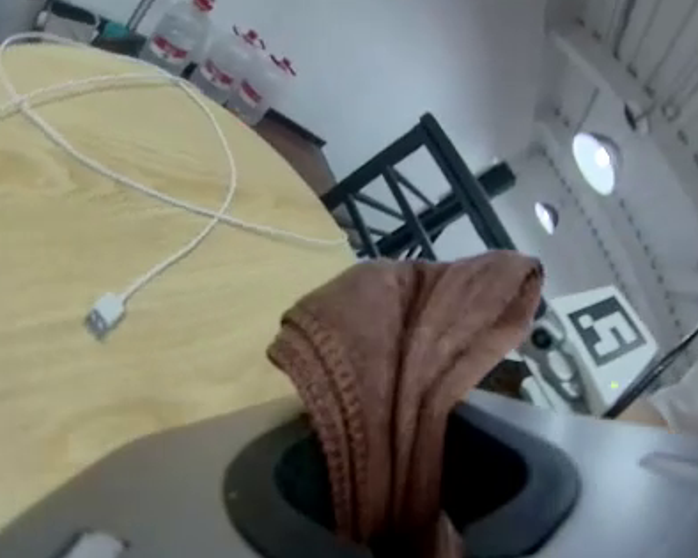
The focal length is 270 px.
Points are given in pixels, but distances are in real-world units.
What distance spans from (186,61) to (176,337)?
1.794 m

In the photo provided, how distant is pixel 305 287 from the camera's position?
0.315 m

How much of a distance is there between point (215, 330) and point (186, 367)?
3.8 centimetres

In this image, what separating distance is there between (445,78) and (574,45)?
128.7cm

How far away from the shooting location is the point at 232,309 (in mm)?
224

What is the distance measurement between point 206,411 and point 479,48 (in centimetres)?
288.2

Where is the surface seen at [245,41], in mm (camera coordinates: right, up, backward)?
(-673, 1384, -1234)

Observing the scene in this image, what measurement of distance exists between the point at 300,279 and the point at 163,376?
0.184 m

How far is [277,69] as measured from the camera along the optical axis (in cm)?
147.6

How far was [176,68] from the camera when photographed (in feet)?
3.753

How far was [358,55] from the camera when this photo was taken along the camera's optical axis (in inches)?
62.32

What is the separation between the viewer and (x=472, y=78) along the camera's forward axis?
78.90 inches

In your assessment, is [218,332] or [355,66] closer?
[218,332]

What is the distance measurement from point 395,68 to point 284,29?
939 mm

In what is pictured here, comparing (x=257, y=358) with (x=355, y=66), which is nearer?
(x=257, y=358)

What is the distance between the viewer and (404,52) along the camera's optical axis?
1.636m

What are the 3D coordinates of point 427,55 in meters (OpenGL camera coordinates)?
(0.586, 1.826, -1.701)

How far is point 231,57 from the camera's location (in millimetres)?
1267

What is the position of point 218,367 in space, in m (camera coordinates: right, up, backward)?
(-0.096, -0.065, -0.188)

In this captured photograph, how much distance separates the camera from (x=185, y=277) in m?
0.201
